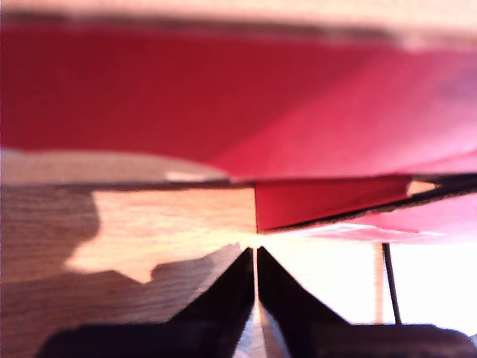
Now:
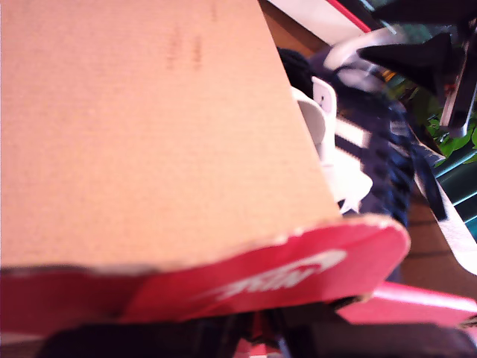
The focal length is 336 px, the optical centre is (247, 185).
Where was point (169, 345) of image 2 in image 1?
on the gripper
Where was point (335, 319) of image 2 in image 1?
on the gripper
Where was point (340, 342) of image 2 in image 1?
on the gripper
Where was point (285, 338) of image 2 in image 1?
on the gripper
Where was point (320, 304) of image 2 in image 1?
on the gripper
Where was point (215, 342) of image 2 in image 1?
on the gripper
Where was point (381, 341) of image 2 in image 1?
on the gripper
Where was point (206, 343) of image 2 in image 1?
on the gripper
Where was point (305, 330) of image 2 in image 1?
on the gripper
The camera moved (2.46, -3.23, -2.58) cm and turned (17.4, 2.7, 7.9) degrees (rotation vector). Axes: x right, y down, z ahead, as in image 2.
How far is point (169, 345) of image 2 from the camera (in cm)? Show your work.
Match in image 1: it moves with the camera, so can't triangulate
Depth ≈ 5.4 cm
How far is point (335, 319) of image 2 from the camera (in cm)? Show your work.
Match in image 1: it moves with the camera, so can't triangulate
Depth ≈ 7.9 cm
